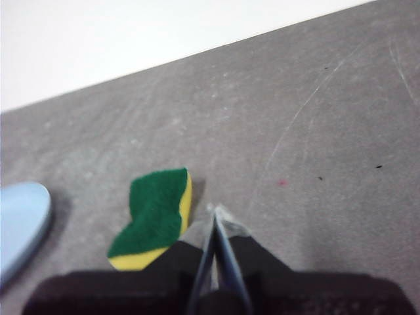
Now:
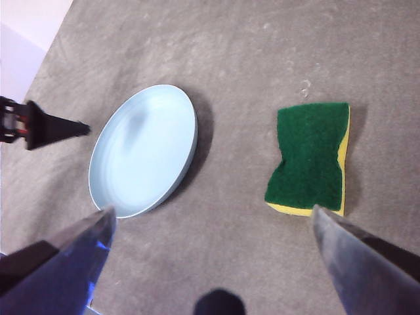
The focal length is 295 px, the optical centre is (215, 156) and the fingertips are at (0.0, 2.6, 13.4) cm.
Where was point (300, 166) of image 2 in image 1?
[145, 216]
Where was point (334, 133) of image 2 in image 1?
[175, 189]
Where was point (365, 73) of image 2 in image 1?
[204, 161]
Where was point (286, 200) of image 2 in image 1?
[128, 248]
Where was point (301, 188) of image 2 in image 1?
[144, 233]
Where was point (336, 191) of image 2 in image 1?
[175, 230]
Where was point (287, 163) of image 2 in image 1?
[135, 220]
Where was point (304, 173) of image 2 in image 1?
[148, 220]
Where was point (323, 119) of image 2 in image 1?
[167, 180]
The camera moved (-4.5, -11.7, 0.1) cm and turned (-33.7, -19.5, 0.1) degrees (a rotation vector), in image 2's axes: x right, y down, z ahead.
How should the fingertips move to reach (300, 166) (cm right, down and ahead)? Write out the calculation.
Match in image 1: (145, 216)
Lens distortion: small
Without the rotation = (145, 216) rotated by (33.7, 19.5, -0.1) degrees = (249, 34)
Shift in y = 34 - 166 = -132 px
Pixels from centre = 34 - 156 = -122 px
Depth = (focal length * move down - pixels from centre * move ahead) / shift = (295 * (-11.7) - (-122) * 0.1) / (-132) = (-3451.5 - (-12.2)) / (-132) = -3439.3 / (-132) = 26.1 cm
Right of the camera = (x - centre x) * depth / focal length = (300 - 215) * 26.1 / 295 = 7.5 cm
Down from the camera = (y - centre y) * depth / focal length = (166 - 156) * 26.1 / 295 = 0.9 cm
Offset = (right, down, depth) - fingertips = (7.5, 0.9, 26.1) - (0.0, 2.6, 13.4) = (7.5, -1.7, 12.7) cm
Between the fingers? no
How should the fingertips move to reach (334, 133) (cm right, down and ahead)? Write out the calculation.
Match in image 1: (175, 189)
Lens distortion: small
Without the rotation = (175, 189) rotated by (33.7, 19.5, -0.1) degrees = (281, 1)
Shift in y = 1 - 133 = -132 px
Pixels from centre = 1 - 156 = -155 px
Depth = (focal length * move down - pixels from centre * move ahead) / shift = (295 * (-11.7) - (-155) * 0.1) / (-132) = (-3451.5 - (-15.5)) / (-132) = -3436 / (-132) = 26.0 cm
Right of the camera = (x - centre x) * depth / focal length = (334 - 215) * 26.0 / 295 = 10.5 cm
Down from the camera = (y - centre y) * depth / focal length = (133 - 156) * 26.0 / 295 = -2.0 cm
Offset = (right, down, depth) - fingertips = (10.5, -2.0, 26.0) - (0.0, 2.6, 13.4) = (10.5, -4.6, 12.6) cm
Between the fingers? no
